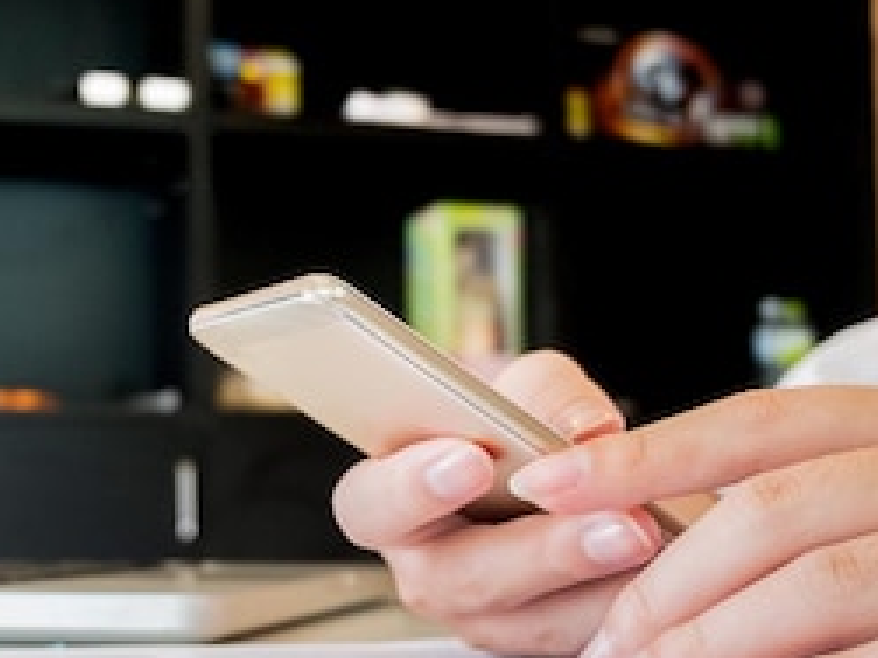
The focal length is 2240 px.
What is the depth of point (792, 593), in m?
0.44
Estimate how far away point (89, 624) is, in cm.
67.3
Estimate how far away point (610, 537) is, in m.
0.52
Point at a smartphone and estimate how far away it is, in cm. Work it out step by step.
Pixel: (369, 376)
Edges: (211, 302), (564, 446)
Apparent size = √((564 − 211)² + (446 − 302)²) = 381 px
True size ≈ 8.5 cm
Distance from the camera = focal length × true size / apparent size = 2240 × 8.5 / 381 = 50.0 cm
